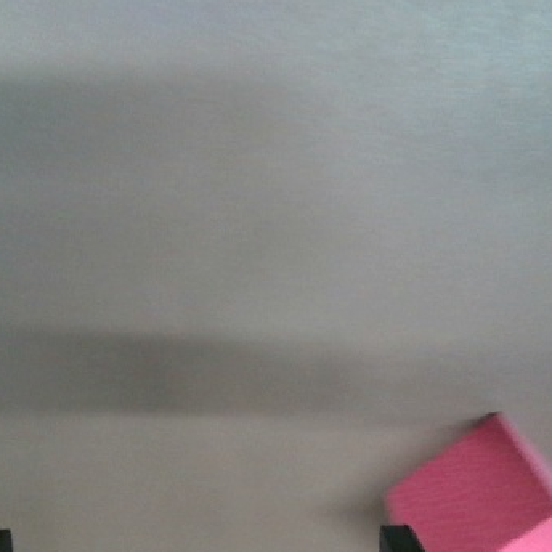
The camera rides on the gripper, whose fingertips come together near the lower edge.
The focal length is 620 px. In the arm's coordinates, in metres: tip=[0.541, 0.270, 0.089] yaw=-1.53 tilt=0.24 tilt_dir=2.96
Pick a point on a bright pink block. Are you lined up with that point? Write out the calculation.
Bright pink block: pixel (509, 535)
Where the gripper would land: (222, 380)
Gap right in the image ≈ 0.099 m
Gap up in the image ≈ -0.030 m
Image right, in the arm's axes = (cos(yaw), sin(yaw)) = (cos(-1.53), sin(-1.53)) = (0.041, -0.999)
Image up, in the arm's axes = (-sin(yaw), cos(yaw)) = (0.999, 0.041)
Move = gap right × image right + gap up × image up = 0.099 × (0.041, -0.999) + (-0.030) × (0.999, 0.041) = (-0.026, -0.100) m
Goal = tip + move = (0.541, 0.270) + (-0.026, -0.100) = (0.515, 0.170) m
Length of the move = √((-0.026)² + (-0.100)²) = 0.103 m
Lined up (within 0.02 m)? 0.103 ≥ 0.02, so no
